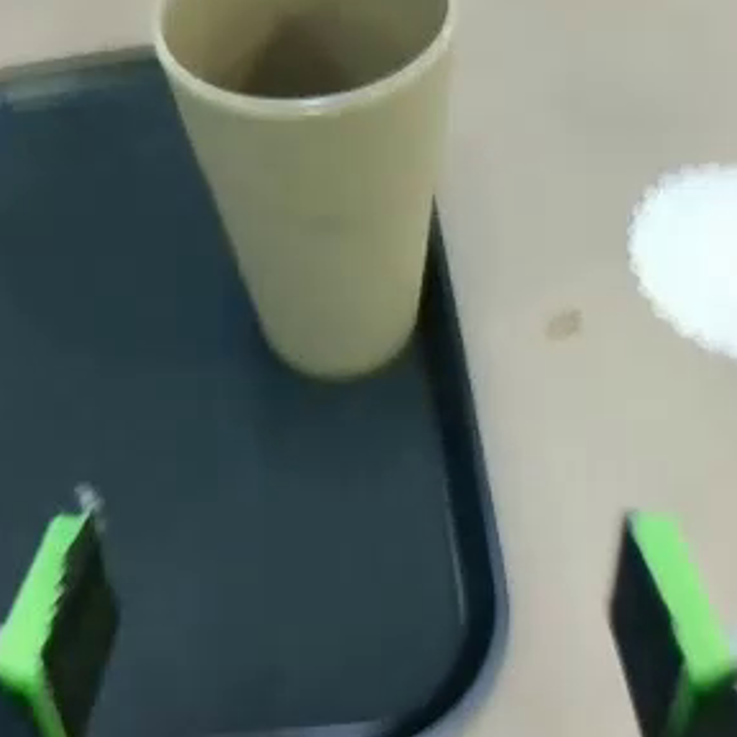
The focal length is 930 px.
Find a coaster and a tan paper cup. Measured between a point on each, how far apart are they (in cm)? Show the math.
Coaster: at (735, 262), depth: about 38.4 cm
Tan paper cup: at (303, 37), depth: about 30.3 cm
Gap across the image: about 19.9 cm
Depth gap = 38.4 - 30.3 = 8.1 cm
Distance = sqrt(gap across the image^2 + depth gap^2) = sqrt(19.9^2 + 8.1^2) = 21.5 cm
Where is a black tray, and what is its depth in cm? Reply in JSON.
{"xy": [52, 339], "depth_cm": 38.1}
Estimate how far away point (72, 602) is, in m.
0.117
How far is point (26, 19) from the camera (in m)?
0.501
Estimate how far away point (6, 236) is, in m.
0.412
